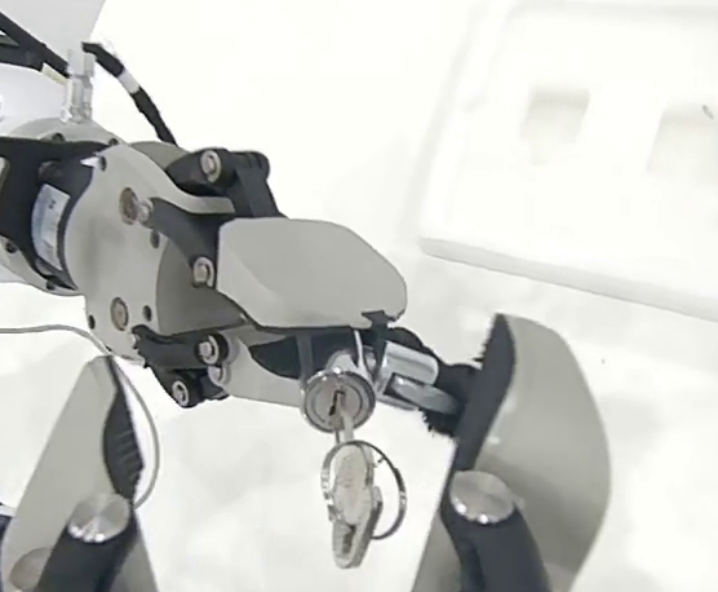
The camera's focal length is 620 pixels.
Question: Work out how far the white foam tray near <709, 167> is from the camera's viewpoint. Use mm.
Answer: Around 417 mm.

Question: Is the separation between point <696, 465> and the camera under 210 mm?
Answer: No.

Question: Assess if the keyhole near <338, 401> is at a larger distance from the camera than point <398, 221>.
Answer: No.

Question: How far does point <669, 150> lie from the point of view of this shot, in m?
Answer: Around 0.427 m.

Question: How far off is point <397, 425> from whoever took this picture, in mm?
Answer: Around 469 mm.

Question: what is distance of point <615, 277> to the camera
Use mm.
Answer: Around 408 mm.

